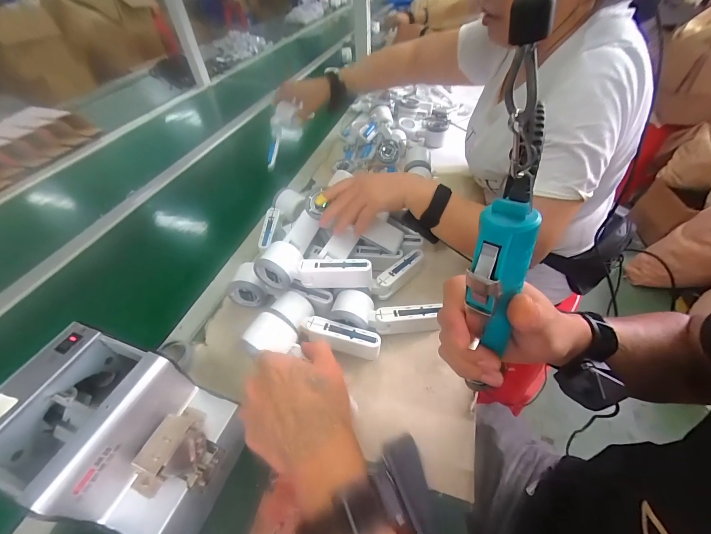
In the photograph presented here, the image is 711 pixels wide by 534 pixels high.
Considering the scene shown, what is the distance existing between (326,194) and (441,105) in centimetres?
73.5

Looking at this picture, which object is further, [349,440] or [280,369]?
[280,369]

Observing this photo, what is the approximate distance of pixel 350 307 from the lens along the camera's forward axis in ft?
1.469

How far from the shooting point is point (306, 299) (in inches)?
17.73

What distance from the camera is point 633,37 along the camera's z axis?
15.39 inches

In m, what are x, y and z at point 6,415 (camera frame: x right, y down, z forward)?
(-0.285, 0.121, 0.252)

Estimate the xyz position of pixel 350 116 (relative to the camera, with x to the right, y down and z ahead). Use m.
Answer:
(-0.015, -0.479, 0.983)

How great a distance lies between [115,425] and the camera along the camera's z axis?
0.254 metres

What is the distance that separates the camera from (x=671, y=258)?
46.58 inches

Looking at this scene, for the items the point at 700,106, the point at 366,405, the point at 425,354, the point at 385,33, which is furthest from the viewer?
the point at 385,33

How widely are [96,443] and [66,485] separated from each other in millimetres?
28

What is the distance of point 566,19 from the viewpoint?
41.5cm

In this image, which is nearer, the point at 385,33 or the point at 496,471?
the point at 496,471

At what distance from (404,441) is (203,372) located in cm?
27.5

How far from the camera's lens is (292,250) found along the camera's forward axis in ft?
1.461

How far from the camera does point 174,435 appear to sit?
281mm

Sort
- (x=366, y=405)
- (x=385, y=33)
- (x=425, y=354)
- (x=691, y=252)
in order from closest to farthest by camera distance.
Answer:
(x=366, y=405) → (x=425, y=354) → (x=691, y=252) → (x=385, y=33)

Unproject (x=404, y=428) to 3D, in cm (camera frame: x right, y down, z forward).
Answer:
(5.8, 19.0, 36.4)

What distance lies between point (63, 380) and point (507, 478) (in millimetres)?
547

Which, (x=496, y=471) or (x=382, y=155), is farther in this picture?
(x=382, y=155)

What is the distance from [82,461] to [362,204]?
1.268 ft

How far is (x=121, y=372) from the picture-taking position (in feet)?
1.083

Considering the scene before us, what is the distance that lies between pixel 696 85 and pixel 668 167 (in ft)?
1.069
